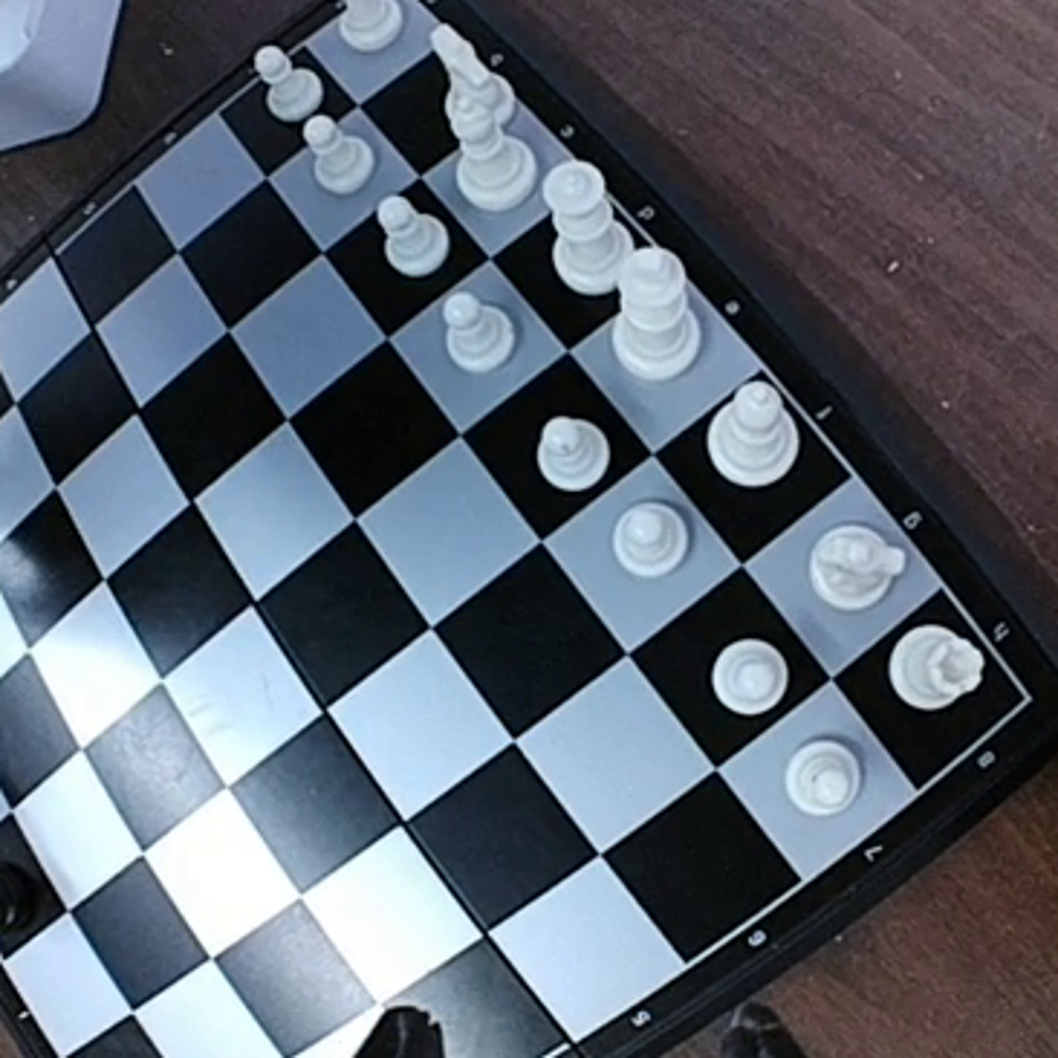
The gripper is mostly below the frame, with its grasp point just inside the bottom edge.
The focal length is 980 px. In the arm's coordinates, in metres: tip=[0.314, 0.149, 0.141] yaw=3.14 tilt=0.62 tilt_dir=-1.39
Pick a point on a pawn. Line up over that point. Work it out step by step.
Pawn: at (345, 157)
Going straight down, the gripper lands at: (647, 878)
Gap right in the picture ≈ -0.068 m
Gap up in the picture ≈ 0.173 m
Picture right, in the arm's axes = (cos(yaw), sin(yaw)) = (cos(3.14), sin(3.14)) = (-1.000, 0.002)
Picture up, in the arm's axes = (-sin(yaw), cos(yaw)) = (-0.002, -1.000)
Move = gap right · picture right + gap up · picture up = -0.068 · (-1.000, 0.002) + 0.173 · (-0.002, -1.000) = (0.068, -0.173) m
Target = tip + move = (0.314, 0.149) + (0.068, -0.173) = (0.382, -0.024) m
Distance to move = √(0.068² + (-0.173)²) = 0.186 m
Lined up to begin with (within 0.02 m)? 0.186 ≥ 0.02, so no
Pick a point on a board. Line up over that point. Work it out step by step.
Board: at (330, 727)
Going straight down, the gripper lands at: (647, 878)
Gap right in the picture ≈ -0.072 m
Gap up in the picture ≈ 0.034 m
Picture right, in the arm's axes = (cos(yaw), sin(yaw)) = (cos(3.14), sin(3.14)) = (-1.000, 0.002)
Picture up, in the arm's axes = (-sin(yaw), cos(yaw)) = (-0.002, -1.000)
Move = gap right · picture right + gap up · picture up = -0.072 · (-1.000, 0.002) + 0.034 · (-0.002, -1.000) = (0.072, -0.034) m
Target = tip + move = (0.314, 0.149) + (0.072, -0.034) = (0.386, 0.115) m
Distance to move = √(0.072² + (-0.034)²) = 0.080 m
Lined up to begin with (within 0.02 m)? 0.080 ≥ 0.02, so no
